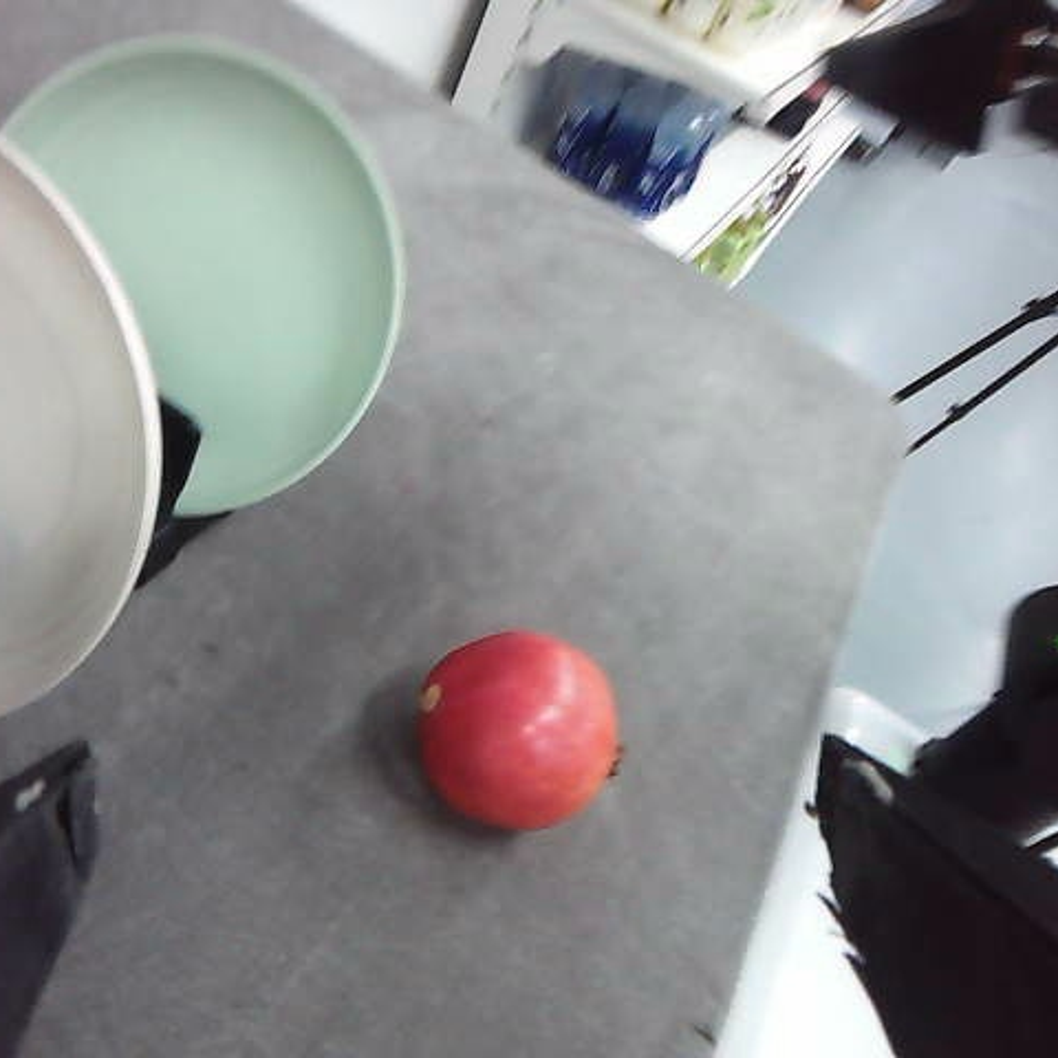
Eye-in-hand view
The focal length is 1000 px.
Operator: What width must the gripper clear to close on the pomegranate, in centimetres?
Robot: ~8.3 centimeters
